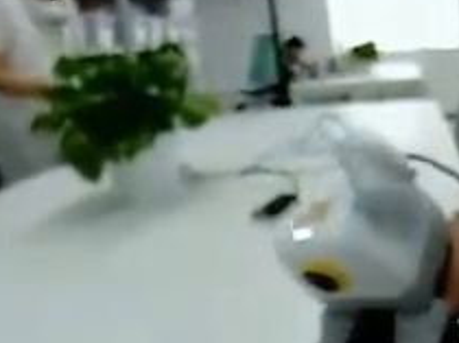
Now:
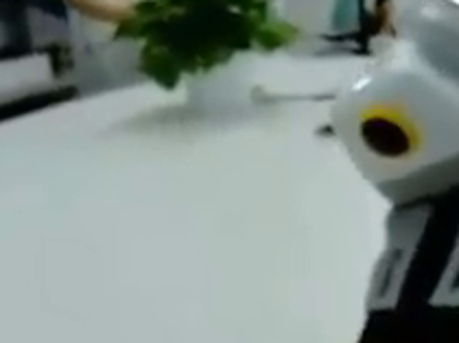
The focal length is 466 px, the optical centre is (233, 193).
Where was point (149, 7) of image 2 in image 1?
[66, 94]
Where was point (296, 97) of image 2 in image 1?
[223, 173]
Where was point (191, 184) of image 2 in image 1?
[130, 299]
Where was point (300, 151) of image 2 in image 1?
[233, 238]
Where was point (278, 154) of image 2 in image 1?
[217, 248]
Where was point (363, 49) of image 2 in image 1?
[283, 98]
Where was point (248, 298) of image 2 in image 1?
out of view
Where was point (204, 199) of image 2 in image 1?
[147, 320]
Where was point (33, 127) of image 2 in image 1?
out of view
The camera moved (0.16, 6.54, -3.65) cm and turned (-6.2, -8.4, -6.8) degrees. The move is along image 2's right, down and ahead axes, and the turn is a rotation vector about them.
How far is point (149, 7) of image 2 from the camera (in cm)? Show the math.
In image 1: (66, 94)
Lens distortion: too large to triangulate
Depth by eye ≈ 84.8 cm
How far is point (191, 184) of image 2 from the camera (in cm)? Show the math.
In image 1: (130, 299)
Lens distortion: too large to triangulate
Depth by eye ≈ 57.3 cm
